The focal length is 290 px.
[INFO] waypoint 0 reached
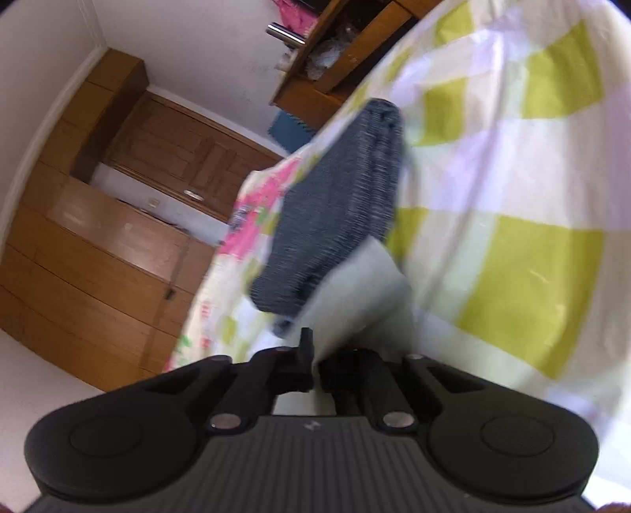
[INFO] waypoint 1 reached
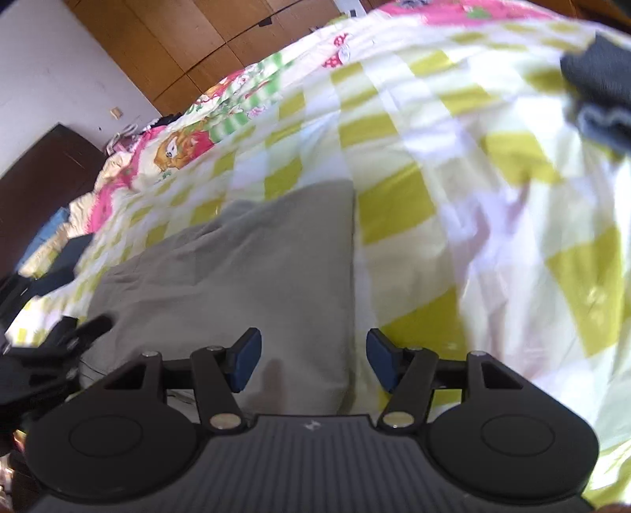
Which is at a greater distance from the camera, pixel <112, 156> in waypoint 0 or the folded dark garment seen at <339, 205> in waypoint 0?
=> pixel <112, 156> in waypoint 0
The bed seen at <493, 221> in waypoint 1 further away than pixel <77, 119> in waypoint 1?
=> no
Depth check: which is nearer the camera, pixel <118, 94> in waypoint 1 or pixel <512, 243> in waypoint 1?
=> pixel <512, 243> in waypoint 1
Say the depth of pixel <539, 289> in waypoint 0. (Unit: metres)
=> 0.08
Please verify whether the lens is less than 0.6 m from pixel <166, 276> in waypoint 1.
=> yes
